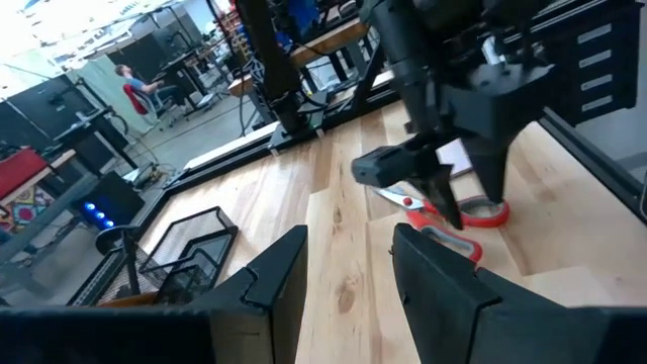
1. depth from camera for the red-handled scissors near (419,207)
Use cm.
37.3 centimetres
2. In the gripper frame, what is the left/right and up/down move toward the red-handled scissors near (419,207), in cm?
9.5 centimetres to the right, then 9.6 centimetres down
